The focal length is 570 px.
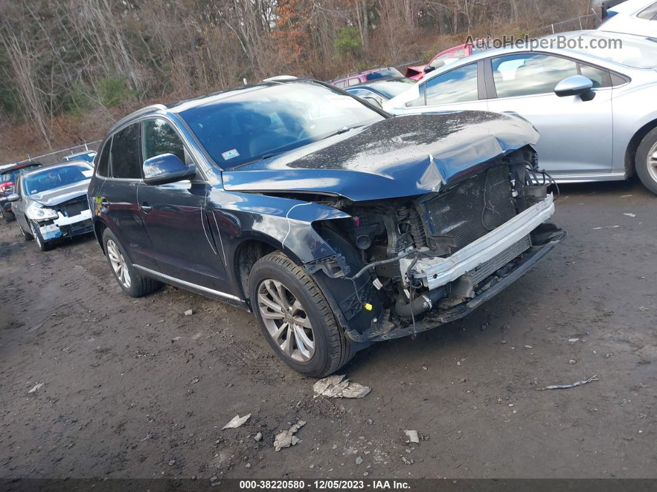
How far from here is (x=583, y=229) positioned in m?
5.72

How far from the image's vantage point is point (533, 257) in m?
4.09

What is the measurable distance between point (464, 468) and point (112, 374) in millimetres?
3260

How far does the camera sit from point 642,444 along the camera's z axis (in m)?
2.75

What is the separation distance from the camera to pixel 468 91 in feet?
23.4

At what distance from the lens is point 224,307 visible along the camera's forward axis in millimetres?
5871

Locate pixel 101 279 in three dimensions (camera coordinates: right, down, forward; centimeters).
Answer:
(-329, 48, 825)

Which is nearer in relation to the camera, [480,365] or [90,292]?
[480,365]

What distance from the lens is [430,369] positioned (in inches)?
152

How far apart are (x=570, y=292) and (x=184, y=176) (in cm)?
311

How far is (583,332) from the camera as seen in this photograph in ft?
12.7

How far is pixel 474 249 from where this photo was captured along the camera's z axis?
3.61m

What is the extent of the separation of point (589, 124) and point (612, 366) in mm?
3464

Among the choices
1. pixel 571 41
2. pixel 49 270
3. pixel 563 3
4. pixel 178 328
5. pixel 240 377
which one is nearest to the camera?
pixel 240 377

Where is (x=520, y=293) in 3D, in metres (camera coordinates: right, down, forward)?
(1.56, 0.38, 4.62)

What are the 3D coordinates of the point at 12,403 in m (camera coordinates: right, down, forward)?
(-2.65, 1.32, 4.78)

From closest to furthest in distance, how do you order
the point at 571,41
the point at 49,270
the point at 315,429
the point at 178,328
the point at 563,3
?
1. the point at 315,429
2. the point at 178,328
3. the point at 571,41
4. the point at 49,270
5. the point at 563,3

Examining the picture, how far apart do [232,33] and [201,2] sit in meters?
3.68

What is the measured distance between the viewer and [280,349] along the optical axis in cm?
413

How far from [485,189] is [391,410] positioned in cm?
167

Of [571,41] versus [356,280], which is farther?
[571,41]

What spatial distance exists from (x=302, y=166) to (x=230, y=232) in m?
0.74

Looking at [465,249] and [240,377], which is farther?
[240,377]
